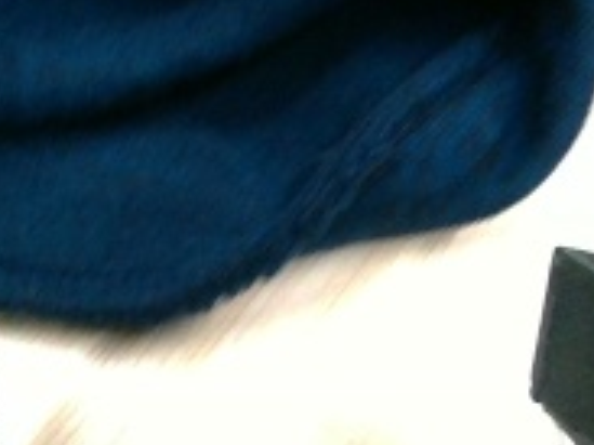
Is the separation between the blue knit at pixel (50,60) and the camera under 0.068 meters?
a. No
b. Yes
a
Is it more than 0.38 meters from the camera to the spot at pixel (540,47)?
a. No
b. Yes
a
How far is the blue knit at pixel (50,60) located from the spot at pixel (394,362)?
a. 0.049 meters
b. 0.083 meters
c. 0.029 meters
b
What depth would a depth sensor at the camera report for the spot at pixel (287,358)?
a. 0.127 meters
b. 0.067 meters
a
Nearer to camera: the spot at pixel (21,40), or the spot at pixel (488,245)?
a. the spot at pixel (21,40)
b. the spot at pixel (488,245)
a
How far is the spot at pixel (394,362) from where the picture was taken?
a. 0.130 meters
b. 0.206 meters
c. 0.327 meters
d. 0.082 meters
a
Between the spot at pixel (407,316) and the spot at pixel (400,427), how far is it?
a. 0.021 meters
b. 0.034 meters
a
